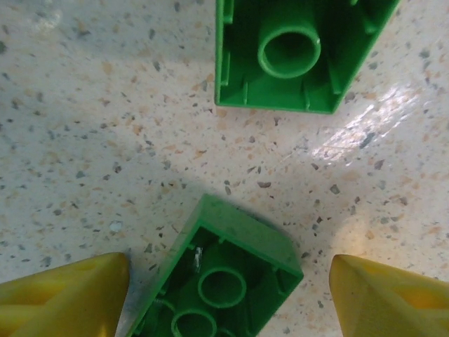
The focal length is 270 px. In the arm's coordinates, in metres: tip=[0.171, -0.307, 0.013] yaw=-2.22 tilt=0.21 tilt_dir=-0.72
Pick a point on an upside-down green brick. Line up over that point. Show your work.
Upside-down green brick: at (218, 281)
Where the gripper would land: (228, 268)
Offset right in the picture ≈ -0.002 m
Offset up in the picture ≈ 0.005 m (measured parallel to the ground, though from here the point appears below the landing spot)
Picture right, in the arm's axes = (cos(yaw), sin(yaw)) = (cos(-2.22), sin(-2.22)) = (-0.605, -0.797)
Picture up, in the arm's axes = (-sin(yaw), cos(yaw)) = (0.797, -0.605)
Move = offset right × picture right + offset up × picture up = -0.002 × (-0.605, -0.797) + 0.005 × (0.797, -0.605) = (0.005, -0.001) m
Target = tip + move = (0.171, -0.307) + (0.005, -0.001) = (0.176, -0.308) m
Length of the move = √(0.005² + (-0.001)²) = 0.005 m
Lined up already (within 0.02 m)? 0.005 < 0.02, so yes
